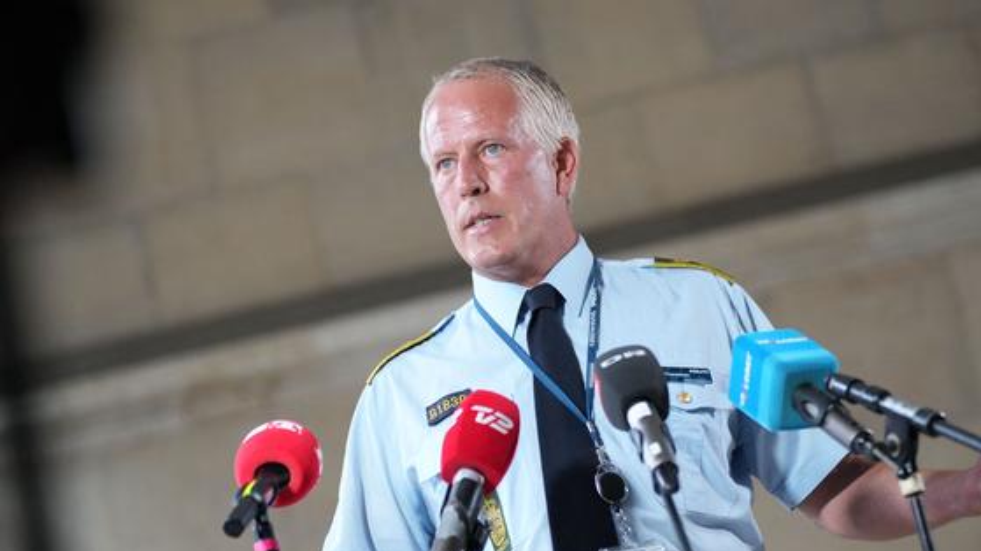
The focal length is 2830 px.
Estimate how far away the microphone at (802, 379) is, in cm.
341.8
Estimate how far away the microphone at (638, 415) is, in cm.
326.0
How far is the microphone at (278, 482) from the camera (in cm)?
347.9
